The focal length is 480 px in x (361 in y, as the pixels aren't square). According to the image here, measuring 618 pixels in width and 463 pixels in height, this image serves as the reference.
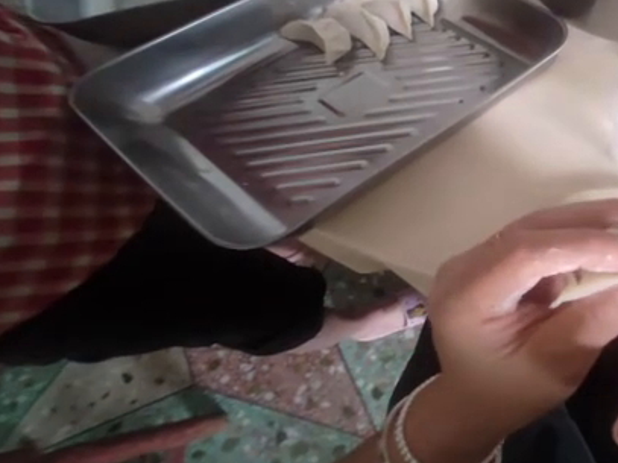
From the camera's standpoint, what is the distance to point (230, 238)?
27.8cm

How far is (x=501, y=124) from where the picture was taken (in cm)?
27.9

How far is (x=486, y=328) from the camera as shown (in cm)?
14.7

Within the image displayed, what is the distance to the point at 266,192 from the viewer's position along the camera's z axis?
333 millimetres

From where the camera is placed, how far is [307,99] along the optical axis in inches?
13.55

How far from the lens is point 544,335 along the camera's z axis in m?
0.144

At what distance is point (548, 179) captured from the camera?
0.850ft

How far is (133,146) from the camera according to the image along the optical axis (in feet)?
1.103
